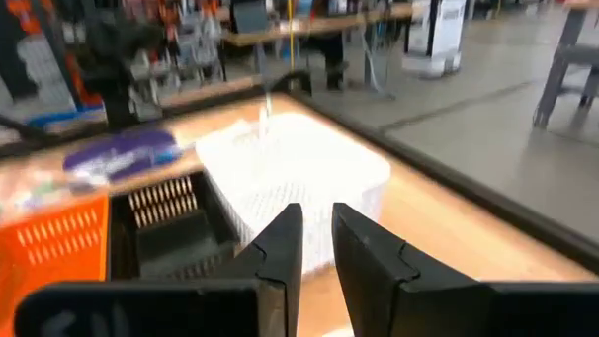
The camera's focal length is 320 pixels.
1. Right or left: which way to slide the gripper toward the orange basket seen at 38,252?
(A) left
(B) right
(A) left
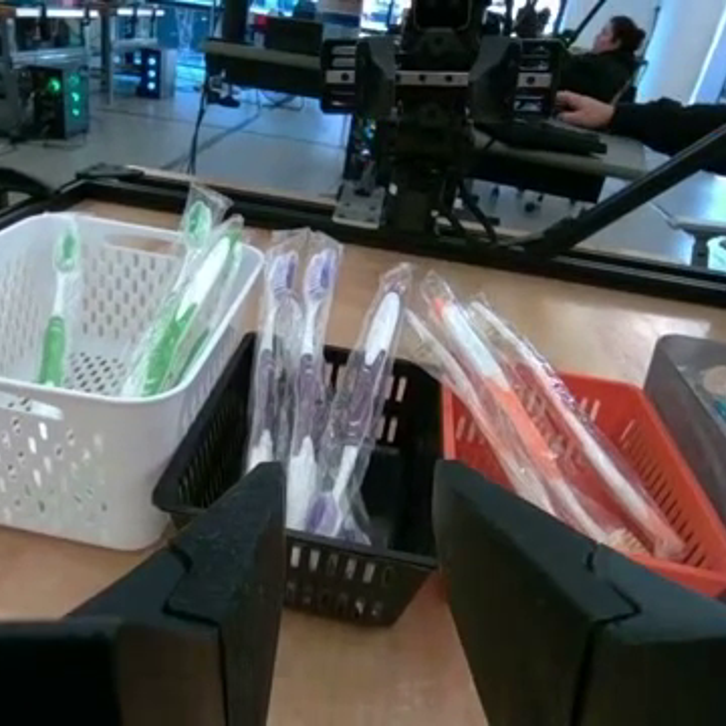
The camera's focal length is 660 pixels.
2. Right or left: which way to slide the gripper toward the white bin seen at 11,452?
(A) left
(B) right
(A) left
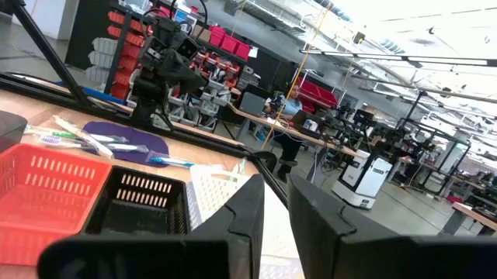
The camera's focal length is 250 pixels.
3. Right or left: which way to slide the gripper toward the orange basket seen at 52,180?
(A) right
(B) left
(B) left
